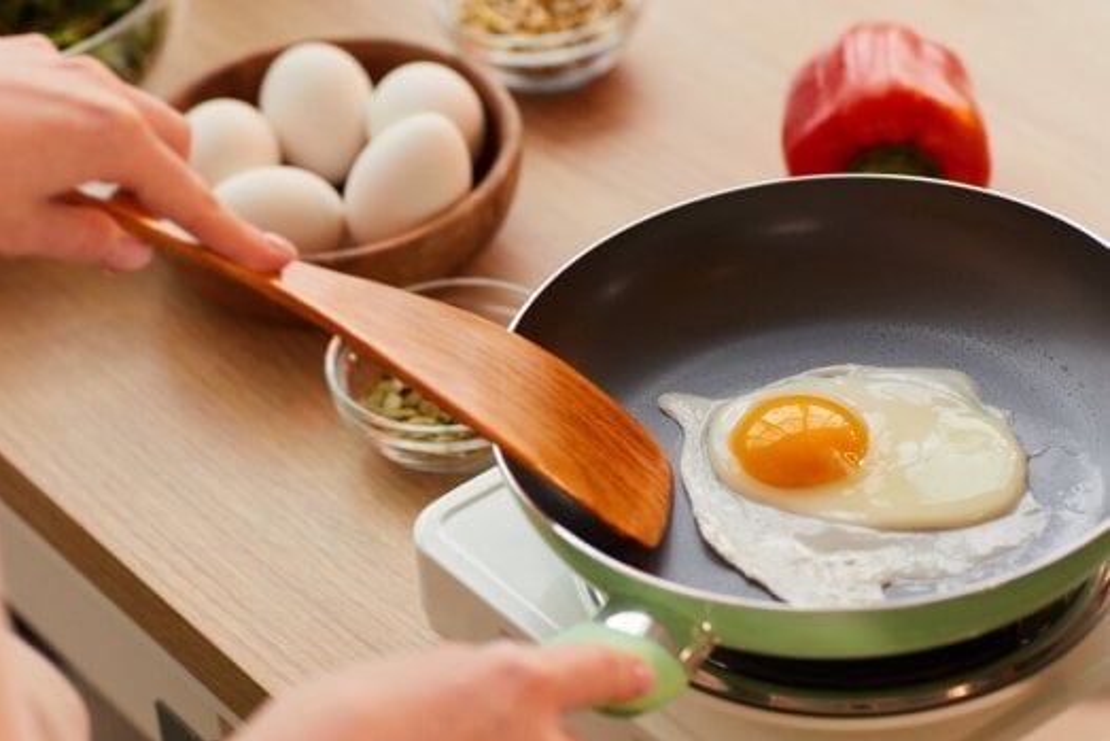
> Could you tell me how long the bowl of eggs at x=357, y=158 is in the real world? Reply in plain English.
Looks like 0.14 meters.
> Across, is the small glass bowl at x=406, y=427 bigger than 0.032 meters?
Yes.
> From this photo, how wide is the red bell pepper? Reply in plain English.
My estimate is 0.08 meters.
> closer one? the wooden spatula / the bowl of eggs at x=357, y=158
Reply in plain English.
The wooden spatula, by the look of it.
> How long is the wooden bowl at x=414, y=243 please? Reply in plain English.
About 0.15 meters, I think.
